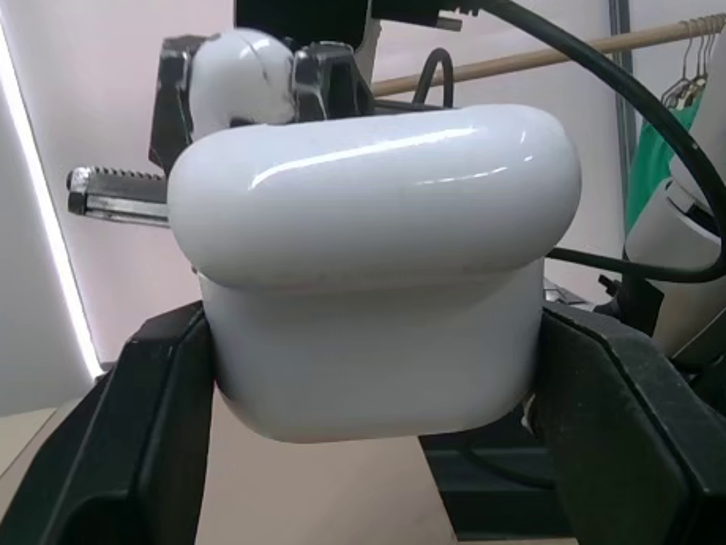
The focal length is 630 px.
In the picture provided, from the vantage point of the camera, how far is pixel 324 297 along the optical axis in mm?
85

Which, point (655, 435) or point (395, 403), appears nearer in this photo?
point (655, 435)

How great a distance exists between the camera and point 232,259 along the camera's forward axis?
0.075 metres

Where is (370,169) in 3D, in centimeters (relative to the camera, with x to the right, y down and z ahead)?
(0.1, -1.2, 7.4)

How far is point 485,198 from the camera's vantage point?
7.5 centimetres

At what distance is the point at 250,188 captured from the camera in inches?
2.88

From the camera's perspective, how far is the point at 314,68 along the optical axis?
0.151m

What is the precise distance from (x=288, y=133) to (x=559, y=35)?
14.8 cm

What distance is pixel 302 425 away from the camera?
0.092 m

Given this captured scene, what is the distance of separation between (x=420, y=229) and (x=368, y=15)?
0.138m

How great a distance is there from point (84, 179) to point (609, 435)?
0.425 ft

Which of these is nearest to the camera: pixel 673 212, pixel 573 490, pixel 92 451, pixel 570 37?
pixel 92 451

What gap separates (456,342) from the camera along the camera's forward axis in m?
0.090

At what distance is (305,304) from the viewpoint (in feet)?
0.281

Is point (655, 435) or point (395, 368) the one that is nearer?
point (655, 435)

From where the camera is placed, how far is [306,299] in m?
0.085

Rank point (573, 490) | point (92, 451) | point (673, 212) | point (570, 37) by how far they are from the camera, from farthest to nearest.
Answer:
point (673, 212)
point (570, 37)
point (573, 490)
point (92, 451)

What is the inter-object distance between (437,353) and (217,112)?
0.073m

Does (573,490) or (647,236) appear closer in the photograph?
(573,490)

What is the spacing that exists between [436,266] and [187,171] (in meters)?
0.033

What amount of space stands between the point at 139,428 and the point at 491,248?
46mm

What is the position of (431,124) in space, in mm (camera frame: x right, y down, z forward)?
(8, -18, 78)

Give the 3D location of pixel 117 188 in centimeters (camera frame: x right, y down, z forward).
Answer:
(-6.0, -2.1, 14.9)
